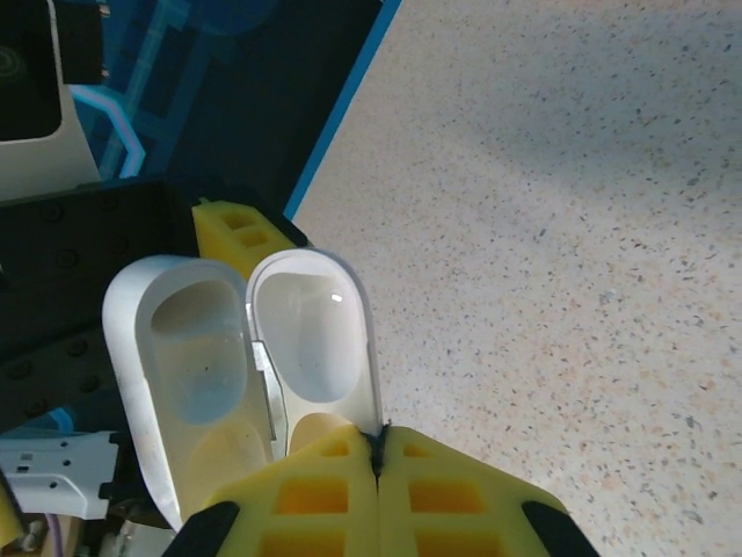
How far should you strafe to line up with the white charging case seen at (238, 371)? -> Estimate: 3.1 centimetres left.
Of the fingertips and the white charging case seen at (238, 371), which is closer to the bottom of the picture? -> The fingertips are nearer the bottom of the picture than the white charging case seen at (238, 371).
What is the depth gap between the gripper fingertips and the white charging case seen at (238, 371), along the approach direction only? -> Approximately 1.4 centimetres.
